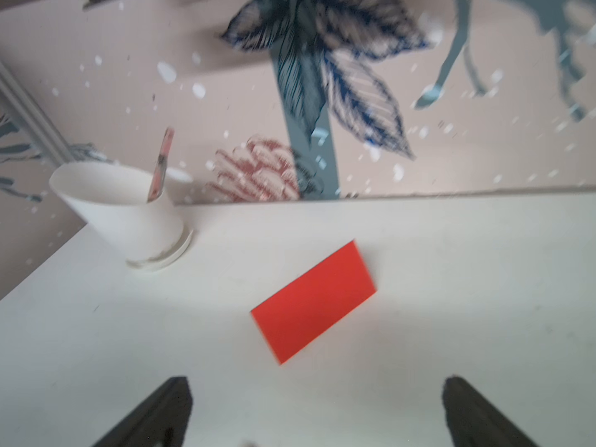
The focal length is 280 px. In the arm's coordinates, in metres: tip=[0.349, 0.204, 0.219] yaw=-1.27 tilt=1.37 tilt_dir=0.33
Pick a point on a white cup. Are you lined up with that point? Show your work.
White cup: pixel (129, 217)
Going straight down, the gripper lands: below the image
Error right in the image ~ -0.293 m
Error up in the image ~ 0.293 m
Image right, in the arm's axes = (cos(yaw), sin(yaw)) = (cos(-1.27), sin(-1.27)) = (0.296, -0.955)
Image up, in the arm's axes = (-sin(yaw), cos(yaw)) = (0.955, 0.296)
Move = error right * image right + error up * image up = -0.293 * (0.296, -0.955) + 0.293 * (0.955, 0.296) = (0.193, 0.367) m
New position = tip + move = (0.349, 0.204) + (0.193, 0.367) = (0.542, 0.571) m
Length of the move = sqrt(0.193**2 + 0.367**2) = 0.415 m
Lined up (within 0.02 m)? 0.415 >= 0.02, so no
